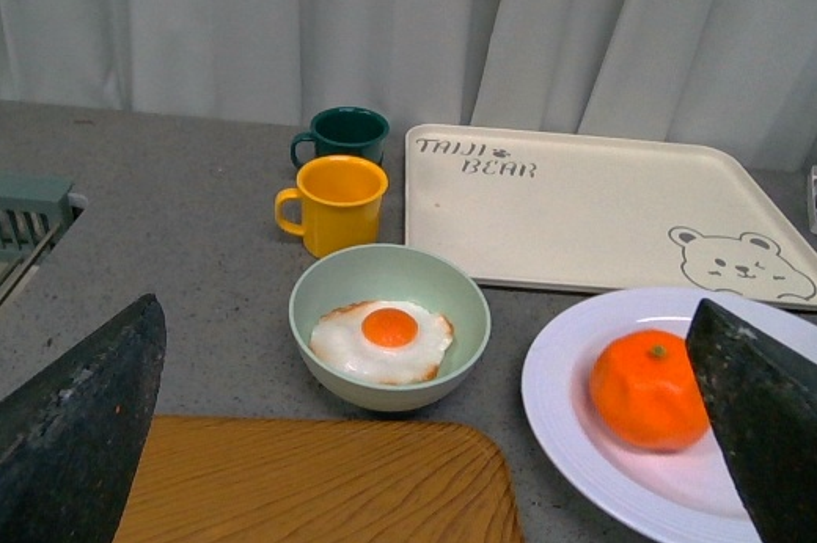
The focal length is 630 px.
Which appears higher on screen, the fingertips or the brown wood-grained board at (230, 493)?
In the 2D image, the fingertips appear higher than the brown wood-grained board at (230, 493).
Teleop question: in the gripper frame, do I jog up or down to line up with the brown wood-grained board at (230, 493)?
Shift down.
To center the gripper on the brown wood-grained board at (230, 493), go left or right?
Left.
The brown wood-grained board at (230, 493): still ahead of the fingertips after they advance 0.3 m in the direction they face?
No.
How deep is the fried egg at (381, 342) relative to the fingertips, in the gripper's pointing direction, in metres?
That'd be 0.25 m.
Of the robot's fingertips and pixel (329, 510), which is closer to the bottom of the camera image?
Pixel (329, 510) is nearer the bottom of the camera image than the robot's fingertips.
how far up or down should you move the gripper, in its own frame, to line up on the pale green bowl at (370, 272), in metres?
It's 0.22 m down.
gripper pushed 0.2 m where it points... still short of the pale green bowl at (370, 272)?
Yes.
